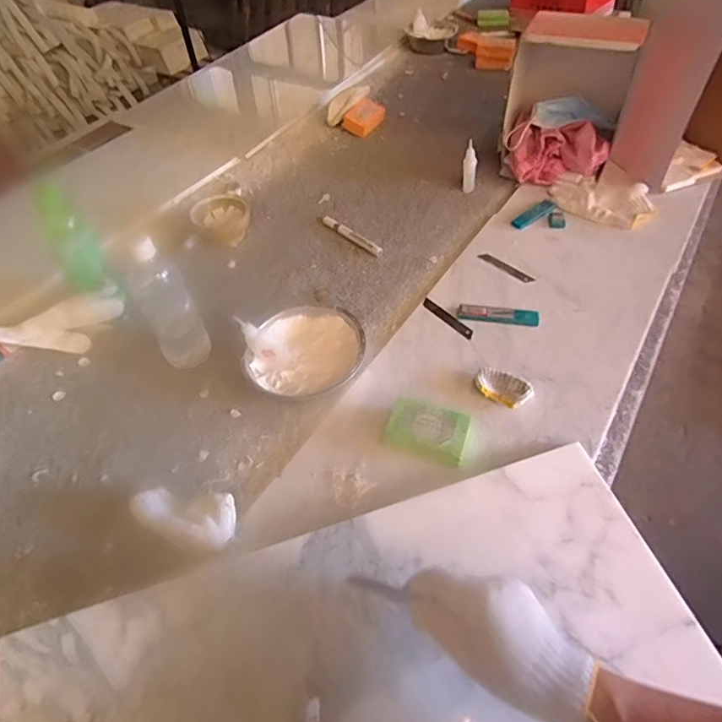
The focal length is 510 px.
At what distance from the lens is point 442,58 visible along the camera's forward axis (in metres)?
1.328

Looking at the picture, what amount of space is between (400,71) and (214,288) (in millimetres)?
850

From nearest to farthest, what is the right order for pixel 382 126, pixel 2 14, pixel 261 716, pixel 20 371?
pixel 261 716 < pixel 20 371 < pixel 382 126 < pixel 2 14

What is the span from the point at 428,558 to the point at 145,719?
0.899 ft

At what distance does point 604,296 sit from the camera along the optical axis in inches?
29.93

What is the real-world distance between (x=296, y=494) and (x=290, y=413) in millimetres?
115

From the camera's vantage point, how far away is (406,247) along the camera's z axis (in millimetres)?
861

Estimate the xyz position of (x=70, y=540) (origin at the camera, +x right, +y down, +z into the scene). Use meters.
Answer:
(-0.316, 0.195, 0.569)

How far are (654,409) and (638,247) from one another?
2.925 feet

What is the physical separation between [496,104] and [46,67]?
2.137m

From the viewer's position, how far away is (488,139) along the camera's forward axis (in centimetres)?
103.1

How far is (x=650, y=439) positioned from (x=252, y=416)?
1.281 meters

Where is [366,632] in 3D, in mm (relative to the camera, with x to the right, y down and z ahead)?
(5, 246, 472)

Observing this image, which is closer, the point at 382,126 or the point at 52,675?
the point at 52,675

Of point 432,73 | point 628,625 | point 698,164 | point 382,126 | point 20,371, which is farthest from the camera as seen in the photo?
point 432,73

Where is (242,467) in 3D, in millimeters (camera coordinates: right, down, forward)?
(-141, 127, 619)

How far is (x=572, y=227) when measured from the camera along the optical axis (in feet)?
2.804

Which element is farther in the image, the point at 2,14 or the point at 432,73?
the point at 2,14

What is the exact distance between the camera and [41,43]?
2.199 m

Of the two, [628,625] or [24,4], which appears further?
[24,4]

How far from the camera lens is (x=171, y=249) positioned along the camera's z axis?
2.725ft

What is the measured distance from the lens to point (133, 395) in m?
0.698

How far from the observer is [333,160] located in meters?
1.047
